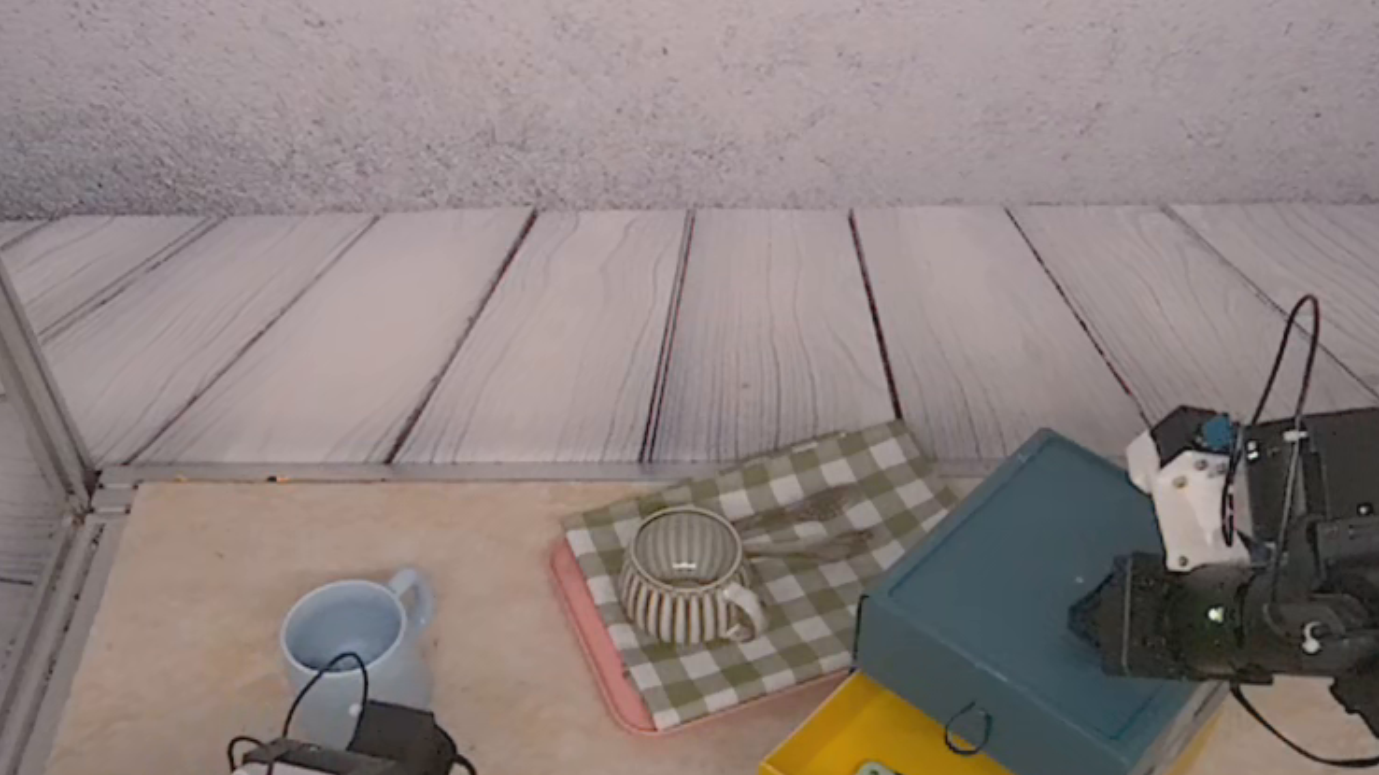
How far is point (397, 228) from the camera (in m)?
1.090
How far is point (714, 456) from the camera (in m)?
1.272
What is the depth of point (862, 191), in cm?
107.1
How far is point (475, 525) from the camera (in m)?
1.205
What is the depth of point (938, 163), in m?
1.054
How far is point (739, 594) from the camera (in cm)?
105.8
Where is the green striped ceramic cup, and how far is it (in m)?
(682, 585), 1.060 m
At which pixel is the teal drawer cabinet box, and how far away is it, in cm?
(1021, 682), 81.2 cm
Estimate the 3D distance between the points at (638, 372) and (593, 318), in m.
0.067
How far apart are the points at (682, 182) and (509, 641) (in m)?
0.379
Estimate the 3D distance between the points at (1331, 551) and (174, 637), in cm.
85.3
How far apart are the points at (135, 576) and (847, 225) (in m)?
0.651
